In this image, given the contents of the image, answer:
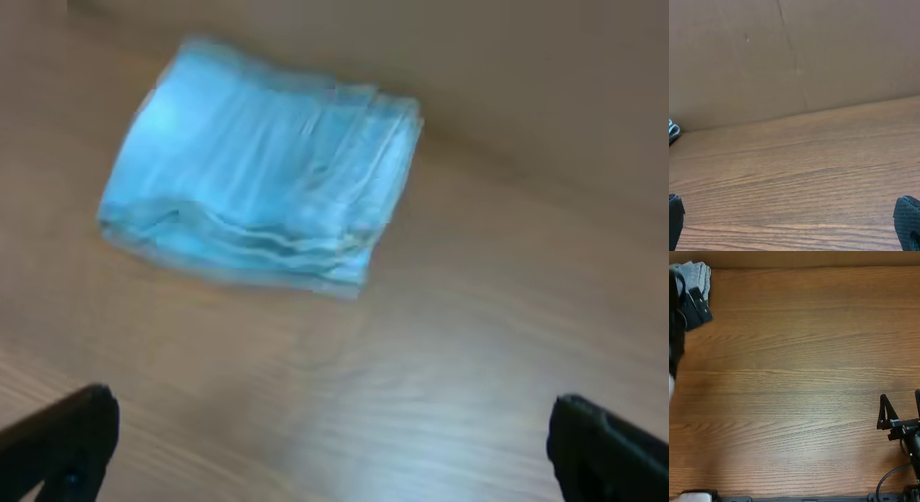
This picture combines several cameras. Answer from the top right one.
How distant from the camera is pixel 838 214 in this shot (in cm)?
31.4

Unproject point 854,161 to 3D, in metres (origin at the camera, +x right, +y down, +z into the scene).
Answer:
(0.108, 0.064, 0.407)

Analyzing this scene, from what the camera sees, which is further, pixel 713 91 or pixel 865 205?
pixel 713 91

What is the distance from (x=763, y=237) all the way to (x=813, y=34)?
0.445 m

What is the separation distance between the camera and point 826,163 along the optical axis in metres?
0.421

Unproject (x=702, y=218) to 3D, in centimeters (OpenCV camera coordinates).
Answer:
(-15.3, 15.6, 37.2)

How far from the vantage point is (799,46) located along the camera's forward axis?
1.827 ft

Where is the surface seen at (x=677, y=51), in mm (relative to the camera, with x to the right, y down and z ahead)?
(-320, -202, 607)

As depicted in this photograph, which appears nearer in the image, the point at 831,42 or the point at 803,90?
the point at 831,42

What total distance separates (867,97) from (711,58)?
1.418 ft

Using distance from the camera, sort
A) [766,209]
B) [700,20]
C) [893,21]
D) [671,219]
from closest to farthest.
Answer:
[671,219] → [766,209] → [893,21] → [700,20]

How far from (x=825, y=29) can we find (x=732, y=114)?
0.367m

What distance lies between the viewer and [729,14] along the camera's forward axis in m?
0.536

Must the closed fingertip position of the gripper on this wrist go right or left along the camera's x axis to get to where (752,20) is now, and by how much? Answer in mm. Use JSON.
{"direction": "left", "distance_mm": 98}

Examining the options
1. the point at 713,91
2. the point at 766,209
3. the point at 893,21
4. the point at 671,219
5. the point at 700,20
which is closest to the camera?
the point at 671,219

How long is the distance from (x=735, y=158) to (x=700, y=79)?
0.908 ft

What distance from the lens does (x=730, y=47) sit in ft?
1.902

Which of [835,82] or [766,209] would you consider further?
[835,82]

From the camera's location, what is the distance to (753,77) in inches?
24.35

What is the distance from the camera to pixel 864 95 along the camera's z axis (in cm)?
60.2

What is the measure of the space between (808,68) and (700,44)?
0.292 metres

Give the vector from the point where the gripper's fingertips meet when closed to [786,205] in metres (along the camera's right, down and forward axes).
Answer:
(-0.010, 0.090, 0.259)

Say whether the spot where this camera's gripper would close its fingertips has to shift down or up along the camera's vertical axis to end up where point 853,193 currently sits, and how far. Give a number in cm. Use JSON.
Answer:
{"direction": "down", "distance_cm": 6.7}

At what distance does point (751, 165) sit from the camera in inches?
19.00

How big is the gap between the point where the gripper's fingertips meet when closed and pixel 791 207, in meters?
0.268

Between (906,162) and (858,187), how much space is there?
9.4 centimetres

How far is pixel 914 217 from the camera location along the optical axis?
82 millimetres
